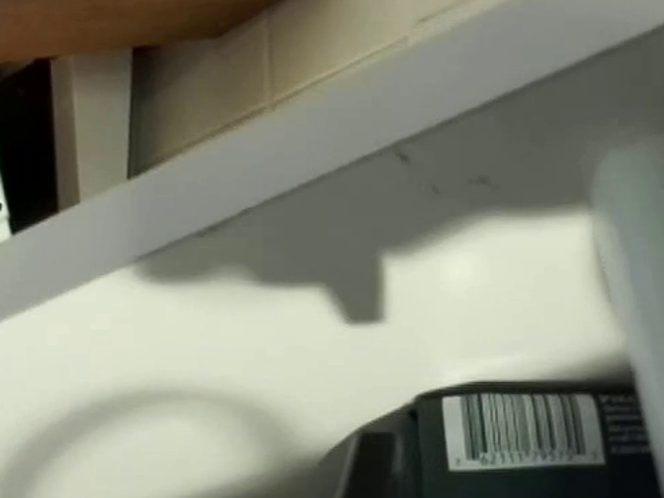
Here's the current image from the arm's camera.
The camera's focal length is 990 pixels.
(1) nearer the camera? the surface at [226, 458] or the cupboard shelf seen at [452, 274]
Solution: The cupboard shelf seen at [452, 274] is nearer the lens.
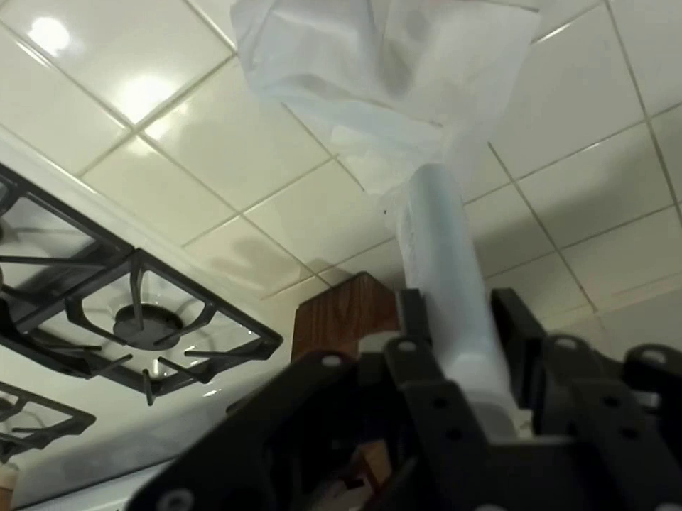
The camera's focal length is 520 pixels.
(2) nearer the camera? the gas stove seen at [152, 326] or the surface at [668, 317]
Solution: The surface at [668, 317] is nearer the lens.
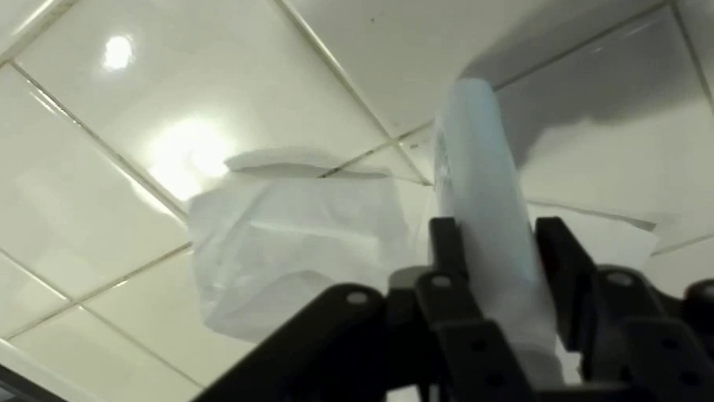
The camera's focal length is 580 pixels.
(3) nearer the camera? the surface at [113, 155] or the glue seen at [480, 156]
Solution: The glue seen at [480, 156] is nearer the lens.
